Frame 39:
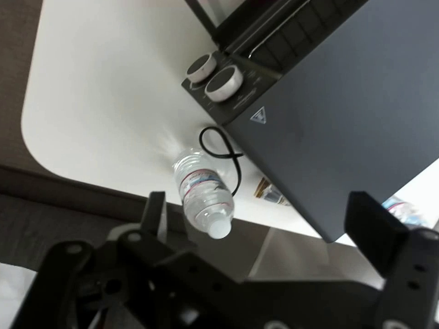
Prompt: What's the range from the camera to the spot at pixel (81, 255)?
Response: Approx. 10.1 centimetres.

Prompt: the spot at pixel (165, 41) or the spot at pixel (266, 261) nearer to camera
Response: The spot at pixel (165, 41).

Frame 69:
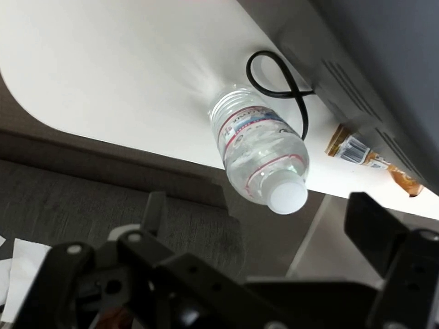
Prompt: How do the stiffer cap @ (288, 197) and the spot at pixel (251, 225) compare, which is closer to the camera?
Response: The stiffer cap @ (288, 197).

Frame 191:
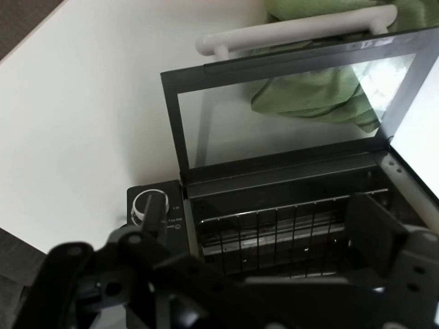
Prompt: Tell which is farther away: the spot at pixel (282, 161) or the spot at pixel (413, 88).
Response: The spot at pixel (282, 161).

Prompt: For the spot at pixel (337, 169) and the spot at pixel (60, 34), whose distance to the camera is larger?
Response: The spot at pixel (337, 169).

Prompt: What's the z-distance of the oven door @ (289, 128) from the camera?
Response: Approx. 45.0 centimetres.

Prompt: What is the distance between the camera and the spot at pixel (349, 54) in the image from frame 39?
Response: Approx. 32.5 centimetres.

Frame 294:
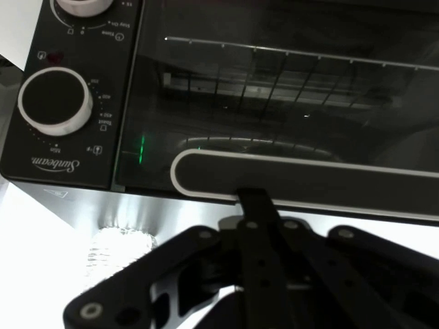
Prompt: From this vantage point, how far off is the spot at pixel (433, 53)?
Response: Approx. 26.4 centimetres.

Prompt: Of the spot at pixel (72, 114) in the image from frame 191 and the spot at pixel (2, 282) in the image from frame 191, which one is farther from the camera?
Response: The spot at pixel (2, 282) in the image from frame 191.

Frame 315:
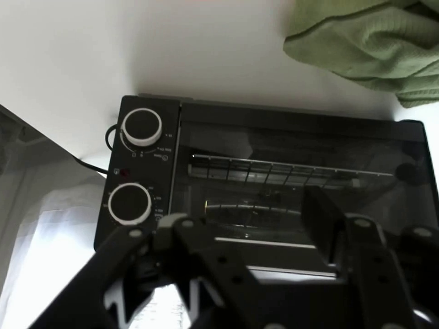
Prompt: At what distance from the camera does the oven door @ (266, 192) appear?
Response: Approx. 40.7 centimetres.

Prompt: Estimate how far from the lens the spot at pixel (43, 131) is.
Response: Approx. 51.1 centimetres.

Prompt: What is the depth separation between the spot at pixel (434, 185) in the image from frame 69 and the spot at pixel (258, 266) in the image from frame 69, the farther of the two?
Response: Approx. 132.0 centimetres.

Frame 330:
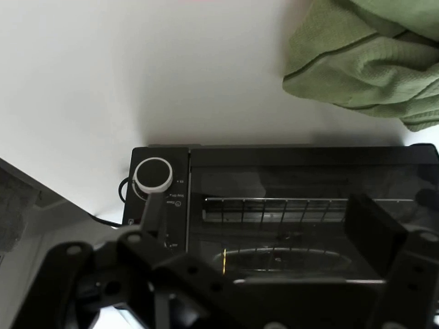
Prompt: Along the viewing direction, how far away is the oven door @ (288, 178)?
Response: Approx. 39.4 centimetres.

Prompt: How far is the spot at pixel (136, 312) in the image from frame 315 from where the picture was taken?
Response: Approx. 11.1 centimetres.

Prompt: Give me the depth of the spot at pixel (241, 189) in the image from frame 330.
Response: Approx. 38.9 centimetres.

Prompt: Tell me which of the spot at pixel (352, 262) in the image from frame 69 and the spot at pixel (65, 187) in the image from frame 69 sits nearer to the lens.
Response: The spot at pixel (65, 187) in the image from frame 69.

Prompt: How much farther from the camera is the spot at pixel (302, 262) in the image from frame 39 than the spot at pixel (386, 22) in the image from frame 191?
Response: 102.7 centimetres.

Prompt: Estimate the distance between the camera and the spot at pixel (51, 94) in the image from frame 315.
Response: Approx. 43.4 centimetres.

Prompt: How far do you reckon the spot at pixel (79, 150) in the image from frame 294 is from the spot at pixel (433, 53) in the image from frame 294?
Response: Approx. 26.5 centimetres.

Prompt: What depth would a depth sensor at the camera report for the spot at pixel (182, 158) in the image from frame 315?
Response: Approx. 38.2 centimetres.

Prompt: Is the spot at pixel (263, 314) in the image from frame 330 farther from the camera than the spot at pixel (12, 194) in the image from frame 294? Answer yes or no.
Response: No.

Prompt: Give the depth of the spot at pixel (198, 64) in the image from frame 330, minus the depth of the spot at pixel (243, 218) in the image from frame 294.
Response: 21.3 centimetres.

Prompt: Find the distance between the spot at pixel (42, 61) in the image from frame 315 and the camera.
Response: Approx. 38.4 centimetres.

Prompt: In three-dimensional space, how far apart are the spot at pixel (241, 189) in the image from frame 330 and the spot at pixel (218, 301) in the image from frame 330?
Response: Approx. 31.0 centimetres.

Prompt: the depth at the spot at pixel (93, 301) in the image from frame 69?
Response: Approx. 10.5 centimetres.

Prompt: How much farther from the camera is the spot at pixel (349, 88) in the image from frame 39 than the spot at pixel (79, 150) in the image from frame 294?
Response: 13.5 centimetres.

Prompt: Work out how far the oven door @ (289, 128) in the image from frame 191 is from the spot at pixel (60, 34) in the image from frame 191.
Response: Approx. 29.1 centimetres.

